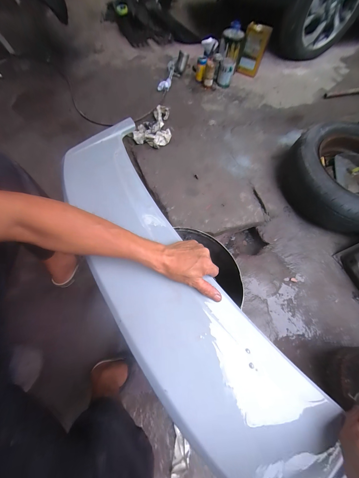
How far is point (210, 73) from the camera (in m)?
1.254
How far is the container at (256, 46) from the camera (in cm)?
131.5
